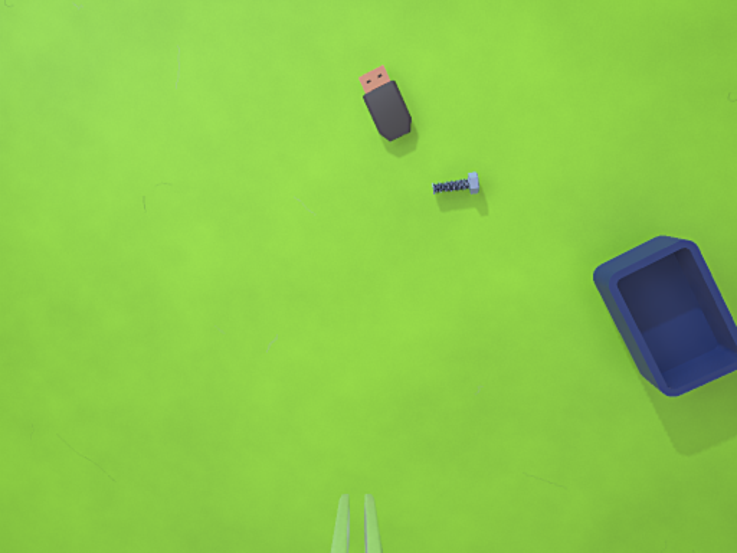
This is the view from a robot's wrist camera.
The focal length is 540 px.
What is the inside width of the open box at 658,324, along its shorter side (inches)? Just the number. 1.4
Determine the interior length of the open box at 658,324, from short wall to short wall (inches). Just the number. 2.4
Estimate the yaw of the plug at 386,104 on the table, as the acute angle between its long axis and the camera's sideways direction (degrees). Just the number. 65
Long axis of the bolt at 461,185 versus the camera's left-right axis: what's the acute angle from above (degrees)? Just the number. 8
